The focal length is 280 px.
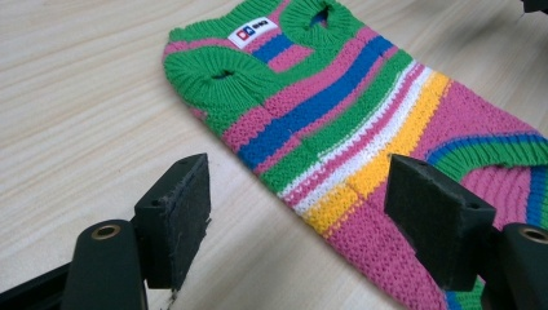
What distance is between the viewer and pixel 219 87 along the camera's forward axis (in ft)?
0.548

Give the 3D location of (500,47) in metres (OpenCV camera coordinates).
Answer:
(0.215, -0.103, 0.264)

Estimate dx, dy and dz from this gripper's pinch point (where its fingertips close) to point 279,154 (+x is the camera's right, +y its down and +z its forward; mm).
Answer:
(-6, -8, 43)

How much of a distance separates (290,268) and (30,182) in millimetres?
133

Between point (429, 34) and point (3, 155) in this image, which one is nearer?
point (3, 155)

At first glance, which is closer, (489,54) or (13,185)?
(13,185)

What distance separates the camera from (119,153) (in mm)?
151

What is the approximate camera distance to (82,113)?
160 millimetres

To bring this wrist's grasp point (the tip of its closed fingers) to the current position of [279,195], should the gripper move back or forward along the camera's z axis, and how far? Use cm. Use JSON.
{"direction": "forward", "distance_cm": 3.6}

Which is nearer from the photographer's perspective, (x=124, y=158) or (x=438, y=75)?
(x=124, y=158)

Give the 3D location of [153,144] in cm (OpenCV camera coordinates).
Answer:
(-6.8, -0.6, 15.7)

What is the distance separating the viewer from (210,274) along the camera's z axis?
12.8 cm

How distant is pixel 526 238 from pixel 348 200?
0.090 m

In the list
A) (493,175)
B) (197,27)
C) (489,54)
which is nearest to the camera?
(493,175)

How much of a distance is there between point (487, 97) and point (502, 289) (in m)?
0.216

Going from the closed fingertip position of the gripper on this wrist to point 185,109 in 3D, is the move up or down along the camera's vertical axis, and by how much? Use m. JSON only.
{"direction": "up", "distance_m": 0.036}

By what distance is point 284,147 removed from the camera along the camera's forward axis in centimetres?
15.9

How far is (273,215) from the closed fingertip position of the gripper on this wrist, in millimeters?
42

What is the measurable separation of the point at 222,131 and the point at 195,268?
0.072 m

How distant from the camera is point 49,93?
163mm

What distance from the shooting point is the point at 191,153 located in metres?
0.158

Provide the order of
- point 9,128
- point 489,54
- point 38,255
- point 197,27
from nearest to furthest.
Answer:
point 38,255 < point 9,128 < point 197,27 < point 489,54

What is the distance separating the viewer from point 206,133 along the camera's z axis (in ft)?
0.542

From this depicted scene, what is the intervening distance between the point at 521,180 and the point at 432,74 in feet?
0.305

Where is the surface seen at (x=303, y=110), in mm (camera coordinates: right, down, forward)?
(18, -28, 173)

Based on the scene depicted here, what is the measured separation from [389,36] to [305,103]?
12.9 cm

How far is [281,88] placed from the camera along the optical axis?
6.89 inches
